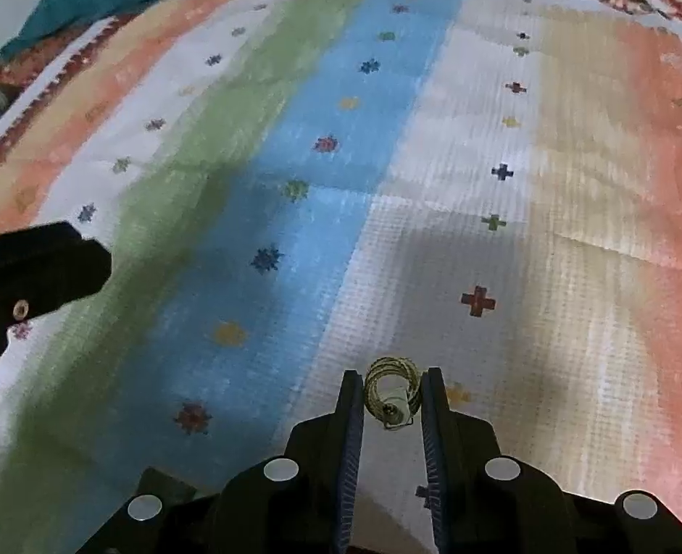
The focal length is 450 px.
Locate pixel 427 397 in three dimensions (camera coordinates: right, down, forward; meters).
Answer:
(0.021, 0.030, 0.108)

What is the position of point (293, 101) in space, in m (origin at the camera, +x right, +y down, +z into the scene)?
(-0.047, -0.161, 0.387)

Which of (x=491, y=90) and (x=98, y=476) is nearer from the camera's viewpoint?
(x=98, y=476)

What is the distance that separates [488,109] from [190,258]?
0.265 meters

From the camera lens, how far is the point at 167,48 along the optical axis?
0.495 metres

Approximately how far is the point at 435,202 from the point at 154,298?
206mm

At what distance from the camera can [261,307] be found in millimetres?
279

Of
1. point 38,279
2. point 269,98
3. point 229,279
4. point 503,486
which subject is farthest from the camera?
point 269,98

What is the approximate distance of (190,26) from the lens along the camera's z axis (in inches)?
20.38

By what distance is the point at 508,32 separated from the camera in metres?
0.410

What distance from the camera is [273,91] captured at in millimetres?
401

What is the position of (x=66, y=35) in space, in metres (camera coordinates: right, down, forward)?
(-0.523, -0.435, 0.618)

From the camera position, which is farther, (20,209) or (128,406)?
(20,209)

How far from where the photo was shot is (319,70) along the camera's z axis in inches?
16.03

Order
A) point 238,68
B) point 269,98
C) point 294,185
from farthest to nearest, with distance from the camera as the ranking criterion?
point 238,68
point 269,98
point 294,185

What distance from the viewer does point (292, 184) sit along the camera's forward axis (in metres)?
0.330

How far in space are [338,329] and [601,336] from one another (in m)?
0.157

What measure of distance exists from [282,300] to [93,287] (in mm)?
160

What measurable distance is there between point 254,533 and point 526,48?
0.475 m

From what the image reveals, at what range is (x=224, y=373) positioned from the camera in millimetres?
258

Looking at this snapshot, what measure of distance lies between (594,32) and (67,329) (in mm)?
604

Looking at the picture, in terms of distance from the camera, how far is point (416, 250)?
11.01 inches

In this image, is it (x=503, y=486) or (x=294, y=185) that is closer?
(x=503, y=486)
